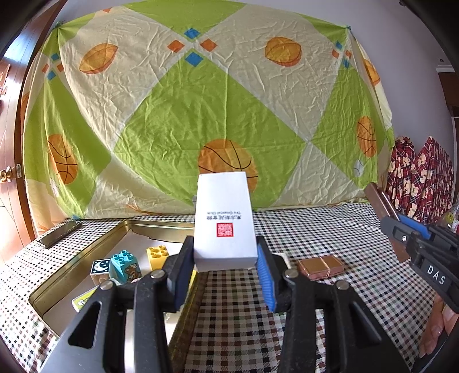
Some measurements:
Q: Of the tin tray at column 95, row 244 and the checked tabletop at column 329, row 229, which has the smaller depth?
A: The tin tray is nearer the lens.
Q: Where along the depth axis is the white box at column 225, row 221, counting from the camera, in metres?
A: I'd estimate 0.118 metres.
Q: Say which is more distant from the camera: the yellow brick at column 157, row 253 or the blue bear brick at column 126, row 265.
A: The yellow brick sits farther back.
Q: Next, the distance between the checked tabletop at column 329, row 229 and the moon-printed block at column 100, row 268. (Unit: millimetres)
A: Around 481 millimetres, point to point.
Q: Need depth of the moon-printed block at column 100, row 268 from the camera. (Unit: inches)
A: About 7.5 inches from the camera.
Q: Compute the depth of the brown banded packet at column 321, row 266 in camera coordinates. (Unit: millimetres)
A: It's 229 millimetres away.
